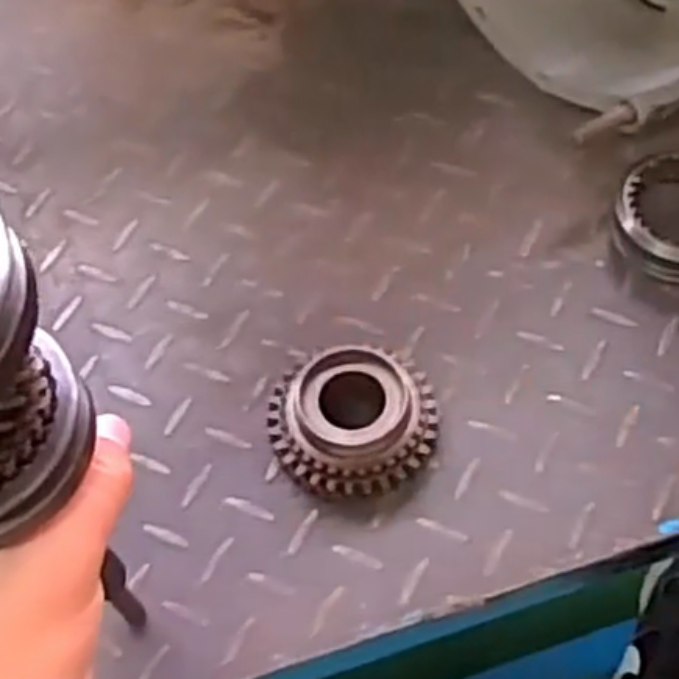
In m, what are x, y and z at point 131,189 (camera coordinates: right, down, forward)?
(-0.113, -0.081, 0.570)

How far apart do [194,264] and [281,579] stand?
18.1 centimetres

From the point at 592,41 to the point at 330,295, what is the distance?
8.57 inches

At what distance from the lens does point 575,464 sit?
46.9 cm

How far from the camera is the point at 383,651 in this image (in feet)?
1.44

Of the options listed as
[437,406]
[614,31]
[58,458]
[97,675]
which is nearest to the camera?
[58,458]

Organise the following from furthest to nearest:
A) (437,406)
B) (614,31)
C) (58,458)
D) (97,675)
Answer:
(614,31) → (437,406) → (97,675) → (58,458)

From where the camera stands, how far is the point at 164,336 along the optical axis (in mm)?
519

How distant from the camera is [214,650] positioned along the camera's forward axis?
1.423ft

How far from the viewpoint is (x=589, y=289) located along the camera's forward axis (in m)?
0.52

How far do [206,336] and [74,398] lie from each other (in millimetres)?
228

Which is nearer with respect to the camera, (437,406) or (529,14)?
(437,406)

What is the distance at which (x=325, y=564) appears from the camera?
1.481 feet

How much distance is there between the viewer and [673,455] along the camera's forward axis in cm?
46.9

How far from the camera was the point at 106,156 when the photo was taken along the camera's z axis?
1.909 ft

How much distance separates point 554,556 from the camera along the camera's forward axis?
1.460ft

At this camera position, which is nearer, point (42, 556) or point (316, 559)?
point (42, 556)

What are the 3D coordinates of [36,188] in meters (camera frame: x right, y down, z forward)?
(-0.165, -0.081, 0.568)

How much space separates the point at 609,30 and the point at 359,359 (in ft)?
0.86

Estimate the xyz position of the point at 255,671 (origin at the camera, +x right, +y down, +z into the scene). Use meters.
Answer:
(-0.036, 0.141, 0.424)

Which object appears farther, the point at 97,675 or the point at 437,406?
the point at 437,406

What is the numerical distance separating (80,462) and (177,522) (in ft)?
0.58

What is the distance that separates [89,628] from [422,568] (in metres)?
0.18
